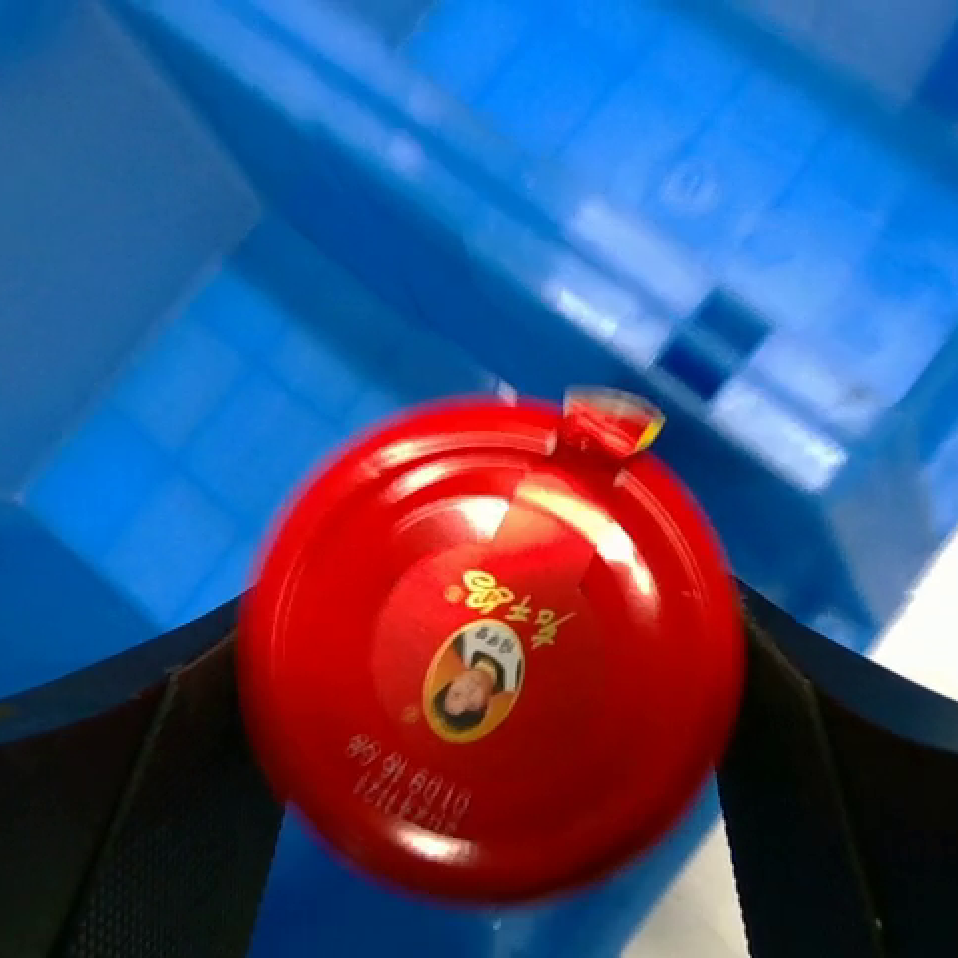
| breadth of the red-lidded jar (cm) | 7 |
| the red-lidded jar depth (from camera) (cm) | 10 |
